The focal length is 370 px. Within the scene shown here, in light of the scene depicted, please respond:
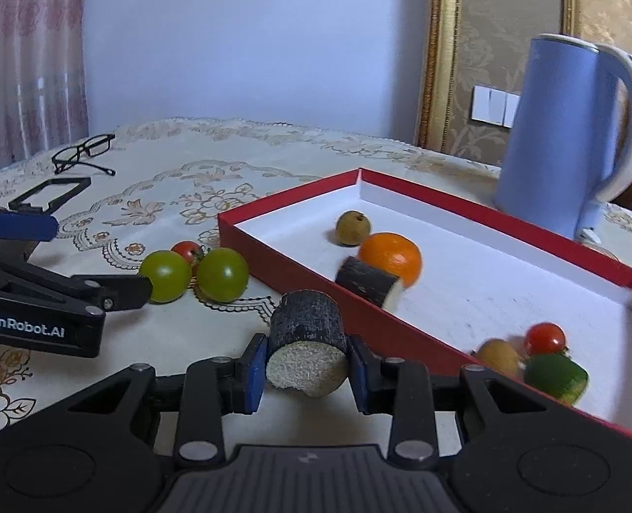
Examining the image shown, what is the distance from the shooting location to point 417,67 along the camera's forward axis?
0.886 m

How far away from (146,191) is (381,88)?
769 mm

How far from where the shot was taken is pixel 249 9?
899 millimetres

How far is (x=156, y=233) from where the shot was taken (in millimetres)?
313

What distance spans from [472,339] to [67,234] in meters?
0.362

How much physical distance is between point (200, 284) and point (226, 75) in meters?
0.995

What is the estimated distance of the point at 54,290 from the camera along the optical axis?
0.115 metres

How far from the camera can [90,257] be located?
0.878ft

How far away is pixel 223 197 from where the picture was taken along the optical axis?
15.46 inches

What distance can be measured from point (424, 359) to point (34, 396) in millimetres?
210

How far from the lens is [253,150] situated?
1.857ft

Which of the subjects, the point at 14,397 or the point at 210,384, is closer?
the point at 210,384

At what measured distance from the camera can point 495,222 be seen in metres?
0.308

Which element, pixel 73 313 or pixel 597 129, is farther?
pixel 597 129

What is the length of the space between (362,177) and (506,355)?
0.871 ft

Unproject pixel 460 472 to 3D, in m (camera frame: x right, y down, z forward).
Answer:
(0.024, 0.035, 0.049)

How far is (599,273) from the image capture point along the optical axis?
24.8 centimetres

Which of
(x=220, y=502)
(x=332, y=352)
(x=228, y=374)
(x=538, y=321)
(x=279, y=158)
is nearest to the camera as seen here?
(x=220, y=502)

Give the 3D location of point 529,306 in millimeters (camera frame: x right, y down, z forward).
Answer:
(159, 37, 240)

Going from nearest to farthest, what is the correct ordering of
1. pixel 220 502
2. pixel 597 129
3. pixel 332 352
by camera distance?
1. pixel 220 502
2. pixel 332 352
3. pixel 597 129

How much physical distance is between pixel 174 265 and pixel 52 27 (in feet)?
4.547

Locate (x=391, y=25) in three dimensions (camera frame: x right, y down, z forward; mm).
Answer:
(210, -631, 847)

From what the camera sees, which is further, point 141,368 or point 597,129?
point 597,129
